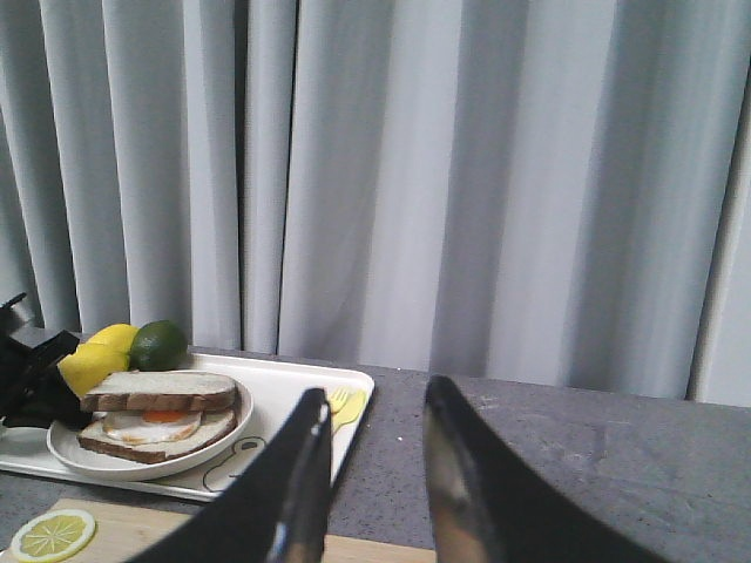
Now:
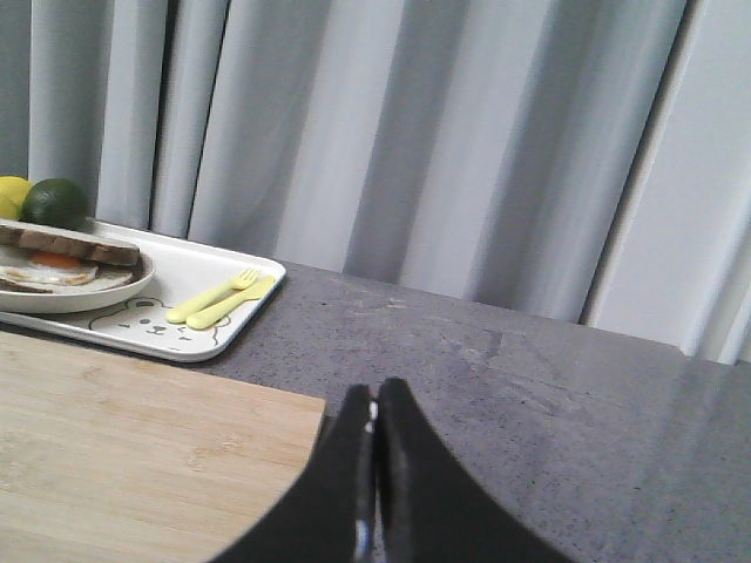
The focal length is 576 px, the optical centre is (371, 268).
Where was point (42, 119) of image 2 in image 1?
[137, 262]
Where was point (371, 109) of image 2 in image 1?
[436, 213]
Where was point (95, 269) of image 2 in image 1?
[199, 415]
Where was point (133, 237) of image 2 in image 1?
[229, 365]
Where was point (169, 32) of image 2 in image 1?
[240, 170]
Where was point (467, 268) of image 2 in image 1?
[556, 352]
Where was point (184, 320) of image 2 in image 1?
hidden
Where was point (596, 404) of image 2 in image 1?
[721, 508]
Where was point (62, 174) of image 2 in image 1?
[159, 306]
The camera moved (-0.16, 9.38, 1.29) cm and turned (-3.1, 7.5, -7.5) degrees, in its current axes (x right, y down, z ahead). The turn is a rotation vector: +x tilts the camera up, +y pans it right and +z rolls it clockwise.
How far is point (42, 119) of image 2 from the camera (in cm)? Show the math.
In image 1: (137, 262)
Lens distortion: small
With the camera's turn undone = (137, 262) rotated by (3.1, -7.5, 7.5) degrees = (48, 192)
Shift in y = 192 - 119 = 73 px
Pixels from centre = 192 - 268 = -76 px
Depth = (focal length * move down - pixels from centre * move ahead) / shift = (576 * 9.38 - (-76) * 1.29) / 73 = (5402.88 - (-98.04)) / 73 = 5500.92 / 73 = 75.4 cm
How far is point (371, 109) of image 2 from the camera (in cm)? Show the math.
In image 1: (436, 213)
Lens distortion: small
With the camera's turn undone = (436, 213) rotated by (3.1, -7.5, 7.5) degrees = (369, 186)
Shift in y = 186 - 109 = 77 px
Pixels from centre = 186 - 268 = -82 px
Depth = (focal length * move down - pixels from centre * move ahead) / shift = (576 * 9.38 - (-82) * 1.29) / 77 = (5402.88 - (-105.78)) / 77 = 5508.66 / 77 = 71.5 cm
